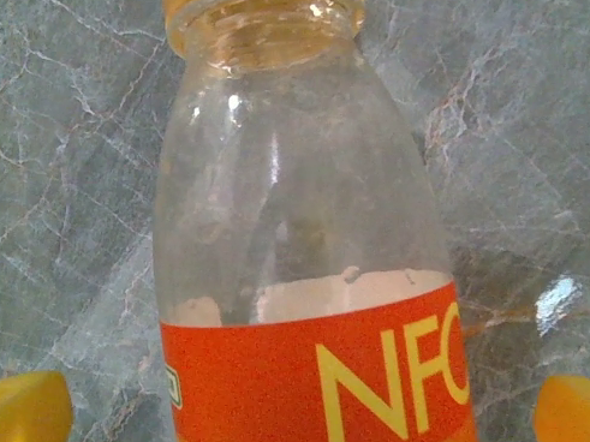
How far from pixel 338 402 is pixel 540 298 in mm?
76

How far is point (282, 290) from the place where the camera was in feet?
0.234

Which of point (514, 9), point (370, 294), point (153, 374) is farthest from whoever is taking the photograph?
point (153, 374)

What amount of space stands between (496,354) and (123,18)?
5.25 inches

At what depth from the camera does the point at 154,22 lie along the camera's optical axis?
0.409 ft

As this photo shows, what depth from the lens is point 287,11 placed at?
0.084 m

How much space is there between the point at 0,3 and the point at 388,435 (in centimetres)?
14.6

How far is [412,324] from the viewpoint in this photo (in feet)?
0.236

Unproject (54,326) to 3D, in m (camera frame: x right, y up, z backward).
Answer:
(-0.071, -0.031, -0.139)

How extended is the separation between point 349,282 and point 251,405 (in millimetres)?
23

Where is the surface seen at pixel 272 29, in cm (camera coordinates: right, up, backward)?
(-0.4, 3.5, -8.4)

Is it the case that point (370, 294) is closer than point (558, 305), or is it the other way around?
point (370, 294)

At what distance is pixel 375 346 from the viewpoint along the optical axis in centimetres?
6.9

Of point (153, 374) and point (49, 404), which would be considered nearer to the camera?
point (49, 404)

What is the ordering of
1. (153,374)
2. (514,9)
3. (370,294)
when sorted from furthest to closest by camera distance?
1. (153,374)
2. (514,9)
3. (370,294)

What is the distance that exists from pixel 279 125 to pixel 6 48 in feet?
0.318

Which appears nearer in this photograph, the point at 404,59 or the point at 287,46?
the point at 287,46

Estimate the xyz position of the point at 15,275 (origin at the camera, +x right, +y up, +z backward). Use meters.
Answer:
(-0.083, -0.016, -0.139)

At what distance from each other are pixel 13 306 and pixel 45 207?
0.106ft

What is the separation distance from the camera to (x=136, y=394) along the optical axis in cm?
13.7

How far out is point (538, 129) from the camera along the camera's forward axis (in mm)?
114

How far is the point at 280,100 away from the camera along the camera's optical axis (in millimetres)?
85

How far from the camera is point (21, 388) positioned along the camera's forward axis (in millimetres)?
82
